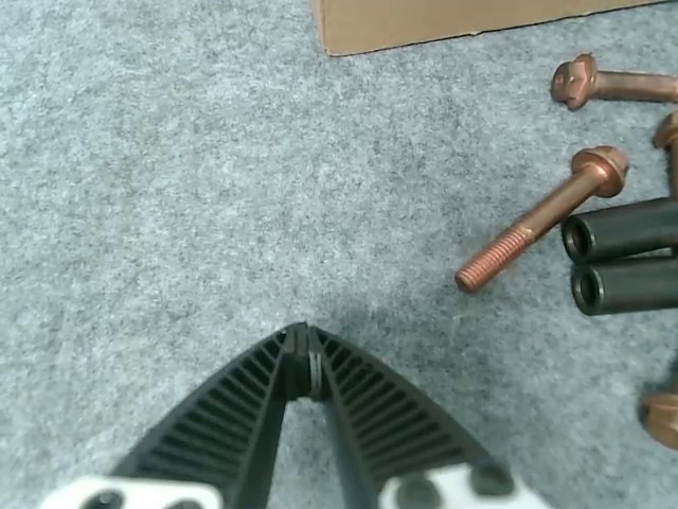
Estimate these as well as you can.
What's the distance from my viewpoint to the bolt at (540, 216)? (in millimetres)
It's 168 millimetres away.
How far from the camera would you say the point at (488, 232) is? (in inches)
It's 7.0 inches away.
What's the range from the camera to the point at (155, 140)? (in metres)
Around 0.194 metres.
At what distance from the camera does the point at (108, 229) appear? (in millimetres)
I'd say 180 millimetres.
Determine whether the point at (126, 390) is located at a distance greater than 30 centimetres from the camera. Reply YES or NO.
NO
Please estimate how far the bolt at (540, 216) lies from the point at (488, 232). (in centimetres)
They're about 1.9 centimetres apart.
